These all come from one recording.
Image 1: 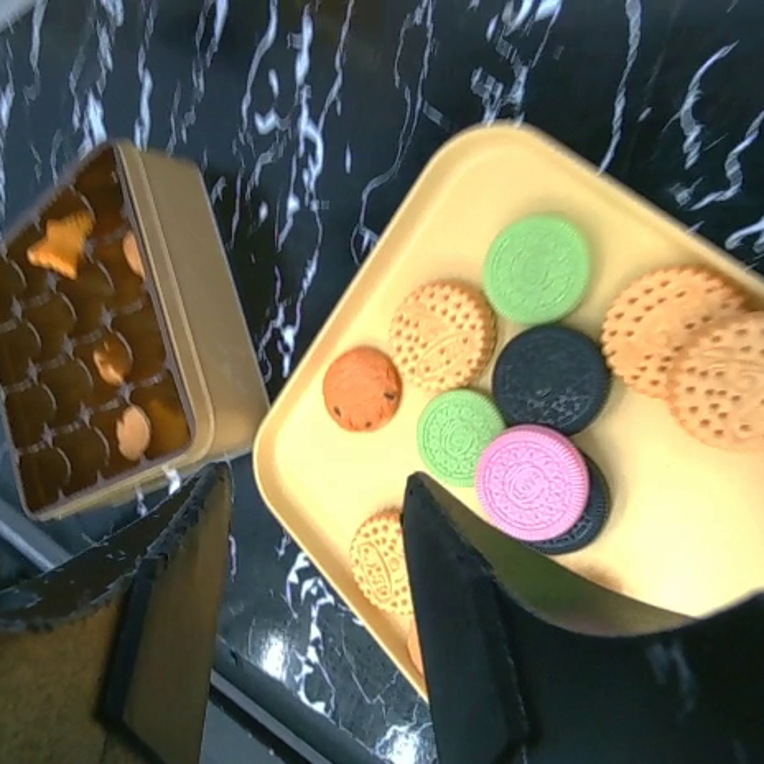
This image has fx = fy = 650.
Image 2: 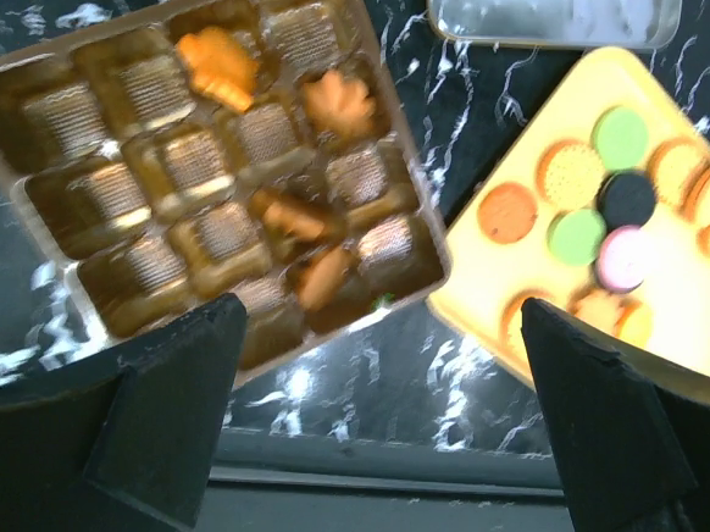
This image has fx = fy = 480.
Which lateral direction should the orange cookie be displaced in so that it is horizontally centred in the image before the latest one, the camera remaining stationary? left
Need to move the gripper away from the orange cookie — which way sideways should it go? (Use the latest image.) left
